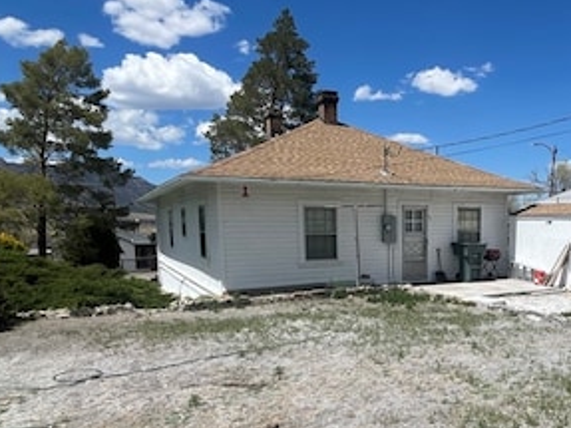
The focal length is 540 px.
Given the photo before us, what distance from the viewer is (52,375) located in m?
6.64

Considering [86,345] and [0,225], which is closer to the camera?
[86,345]

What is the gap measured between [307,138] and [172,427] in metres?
11.3

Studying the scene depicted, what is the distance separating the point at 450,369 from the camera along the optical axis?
223 inches

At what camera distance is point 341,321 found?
876 cm

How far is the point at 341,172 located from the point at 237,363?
6.95m

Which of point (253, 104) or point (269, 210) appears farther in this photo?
point (253, 104)

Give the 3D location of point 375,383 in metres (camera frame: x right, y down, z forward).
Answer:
(0.91, 1.73, 5.35)

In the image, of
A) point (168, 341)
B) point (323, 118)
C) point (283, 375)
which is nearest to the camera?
point (283, 375)

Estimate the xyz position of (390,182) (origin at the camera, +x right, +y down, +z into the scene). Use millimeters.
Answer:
(2474, -709, 12434)

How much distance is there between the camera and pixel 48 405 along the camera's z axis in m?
5.57

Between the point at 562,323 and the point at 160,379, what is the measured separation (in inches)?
232

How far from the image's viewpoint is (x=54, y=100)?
26.1 m

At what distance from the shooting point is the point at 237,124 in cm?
3145

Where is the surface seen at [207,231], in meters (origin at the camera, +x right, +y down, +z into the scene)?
(-1.55, 0.46, 12.79)

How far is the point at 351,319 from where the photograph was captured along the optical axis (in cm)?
887

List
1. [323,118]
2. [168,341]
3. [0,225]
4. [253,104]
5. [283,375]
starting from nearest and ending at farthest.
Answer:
[283,375] → [168,341] → [323,118] → [0,225] → [253,104]

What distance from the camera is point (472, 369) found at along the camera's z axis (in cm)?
562

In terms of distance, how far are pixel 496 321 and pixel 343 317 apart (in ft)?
8.41

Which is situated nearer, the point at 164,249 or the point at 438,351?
the point at 438,351

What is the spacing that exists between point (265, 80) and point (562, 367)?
27.5 m

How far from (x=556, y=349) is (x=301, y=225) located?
6.96 metres

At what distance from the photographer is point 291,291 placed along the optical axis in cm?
1203
